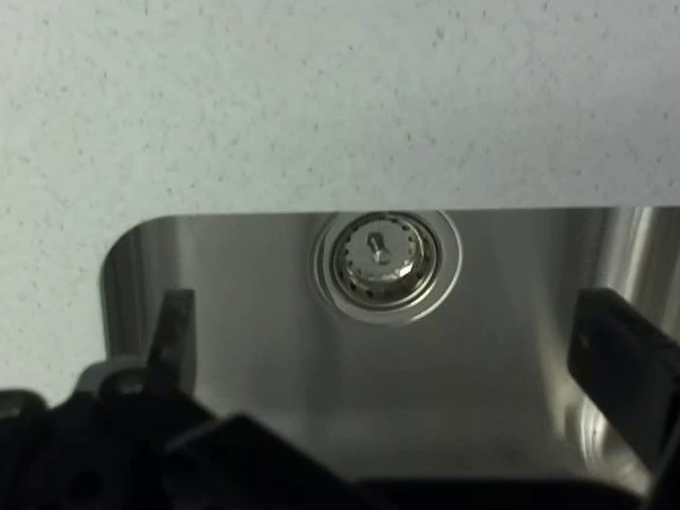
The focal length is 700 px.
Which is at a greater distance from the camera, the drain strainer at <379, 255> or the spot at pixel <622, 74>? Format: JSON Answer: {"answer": "drain strainer at <379, 255>"}
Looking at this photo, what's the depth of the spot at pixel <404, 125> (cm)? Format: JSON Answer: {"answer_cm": 35.3}
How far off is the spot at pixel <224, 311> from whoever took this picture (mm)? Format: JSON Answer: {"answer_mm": 562}
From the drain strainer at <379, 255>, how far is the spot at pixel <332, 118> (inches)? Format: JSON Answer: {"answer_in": 9.5}
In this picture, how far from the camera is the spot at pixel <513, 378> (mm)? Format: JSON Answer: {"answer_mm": 623}
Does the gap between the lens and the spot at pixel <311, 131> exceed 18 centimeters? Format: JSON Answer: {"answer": true}
